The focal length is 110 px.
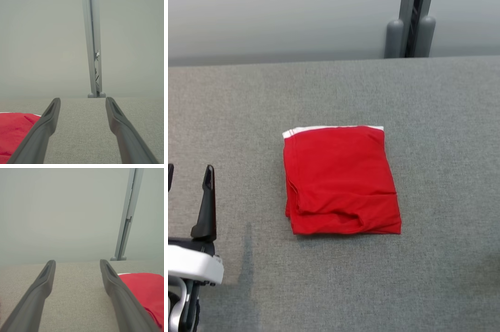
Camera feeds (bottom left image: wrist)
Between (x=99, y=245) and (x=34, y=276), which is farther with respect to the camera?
(x=99, y=245)

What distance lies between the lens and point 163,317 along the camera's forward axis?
161 millimetres

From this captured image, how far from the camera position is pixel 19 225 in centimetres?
59.7

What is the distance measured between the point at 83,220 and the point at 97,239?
0.482ft

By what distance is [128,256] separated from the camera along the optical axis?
2.584 feet

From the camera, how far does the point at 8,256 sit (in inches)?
25.72

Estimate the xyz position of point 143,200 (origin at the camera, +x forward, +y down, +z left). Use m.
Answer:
(0.643, -0.279, -0.349)

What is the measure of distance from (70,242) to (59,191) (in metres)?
0.274

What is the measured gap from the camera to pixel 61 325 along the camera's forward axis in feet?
0.658

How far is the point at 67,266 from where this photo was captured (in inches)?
16.09

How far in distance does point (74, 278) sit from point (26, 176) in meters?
0.520

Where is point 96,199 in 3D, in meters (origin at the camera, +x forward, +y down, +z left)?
(0.603, -0.269, -0.074)

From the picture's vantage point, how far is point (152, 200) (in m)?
0.645

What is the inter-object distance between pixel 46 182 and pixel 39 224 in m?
0.207

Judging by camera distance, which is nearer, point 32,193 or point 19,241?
point 32,193

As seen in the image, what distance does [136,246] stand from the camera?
761 millimetres

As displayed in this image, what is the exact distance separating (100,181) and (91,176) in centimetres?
5.2

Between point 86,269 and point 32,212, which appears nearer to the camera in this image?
point 86,269

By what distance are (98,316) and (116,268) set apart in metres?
0.209

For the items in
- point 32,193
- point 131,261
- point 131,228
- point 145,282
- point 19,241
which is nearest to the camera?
point 145,282

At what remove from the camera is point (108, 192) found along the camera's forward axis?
59.9 cm

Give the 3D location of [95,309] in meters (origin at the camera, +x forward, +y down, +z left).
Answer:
(0.235, 0.128, -0.029)

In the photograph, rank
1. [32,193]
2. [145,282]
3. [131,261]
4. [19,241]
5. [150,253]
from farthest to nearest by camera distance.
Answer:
1. [150,253]
2. [19,241]
3. [32,193]
4. [131,261]
5. [145,282]
